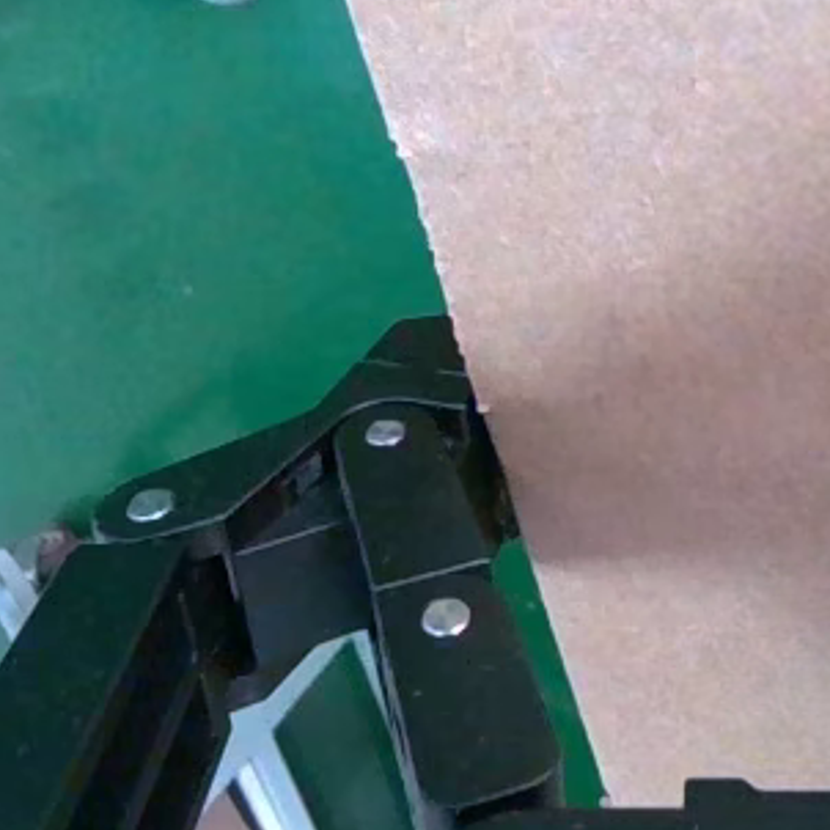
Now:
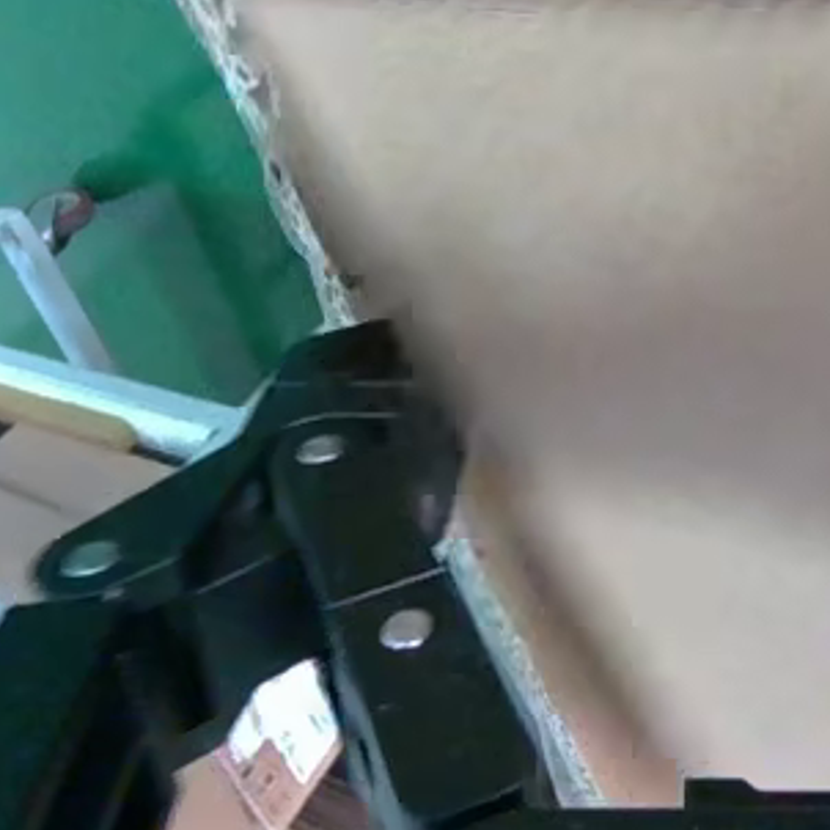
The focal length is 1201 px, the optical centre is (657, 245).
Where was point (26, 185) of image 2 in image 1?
[3, 532]
